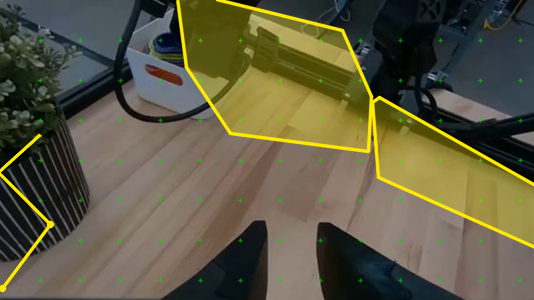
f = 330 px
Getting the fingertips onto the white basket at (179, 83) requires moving 13.0cm left, 3.1cm up and 36.4cm forward.
